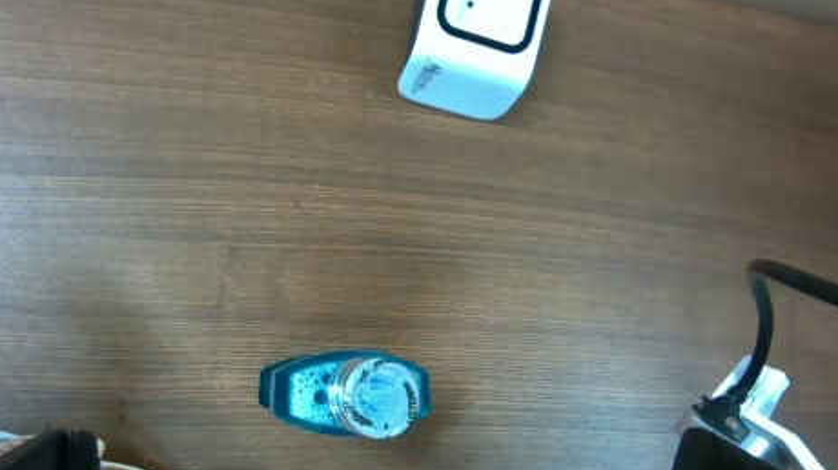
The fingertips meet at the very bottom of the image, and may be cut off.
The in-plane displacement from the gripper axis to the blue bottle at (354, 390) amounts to 0.01 m left and 0.07 m down.
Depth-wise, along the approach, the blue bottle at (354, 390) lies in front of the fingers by 0.11 m.
